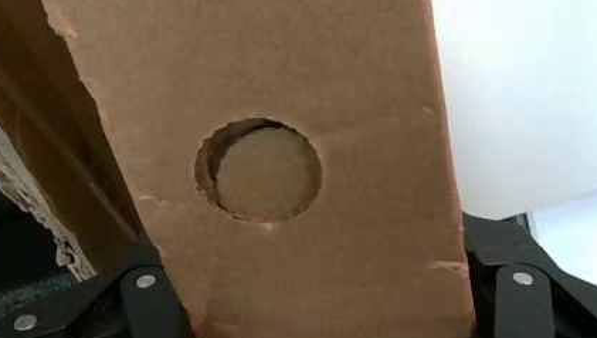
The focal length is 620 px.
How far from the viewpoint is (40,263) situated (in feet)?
1.245

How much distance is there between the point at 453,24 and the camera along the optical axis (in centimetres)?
35.2

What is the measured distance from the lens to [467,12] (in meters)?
0.349

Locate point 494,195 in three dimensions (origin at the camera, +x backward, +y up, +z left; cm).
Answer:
(-42.0, -1.8, -13.3)

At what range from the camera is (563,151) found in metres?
0.403

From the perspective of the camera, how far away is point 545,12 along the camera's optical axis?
350mm

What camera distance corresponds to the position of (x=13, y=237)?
0.420 metres

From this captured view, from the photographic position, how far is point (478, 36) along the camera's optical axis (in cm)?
35.7

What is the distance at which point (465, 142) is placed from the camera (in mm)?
397

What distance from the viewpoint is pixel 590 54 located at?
36.5cm

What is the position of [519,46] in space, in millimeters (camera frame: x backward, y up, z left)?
(-361, 71, -128)
